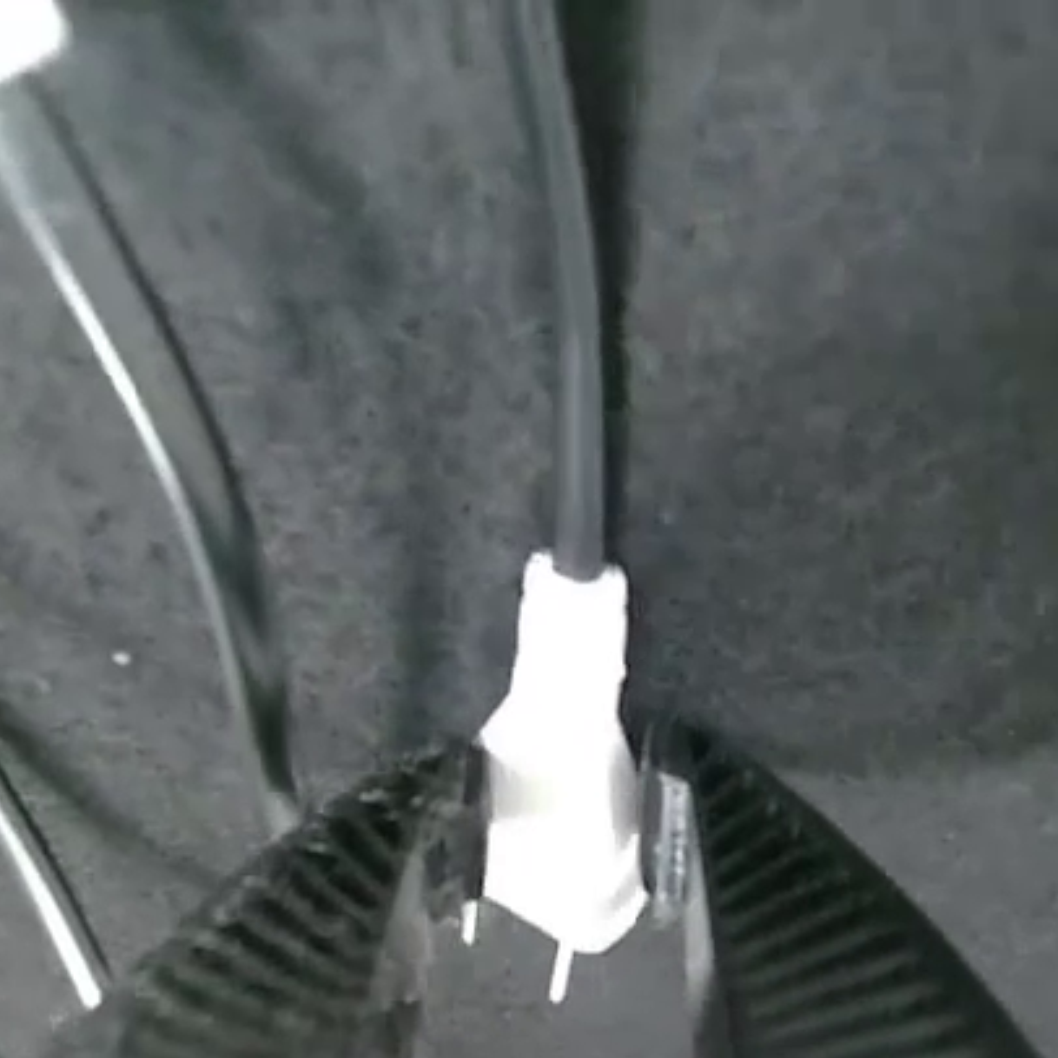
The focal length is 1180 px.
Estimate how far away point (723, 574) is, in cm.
10.7
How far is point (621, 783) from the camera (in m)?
0.123
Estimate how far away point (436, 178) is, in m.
0.085
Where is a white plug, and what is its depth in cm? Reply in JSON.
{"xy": [561, 858], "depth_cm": 12.5}
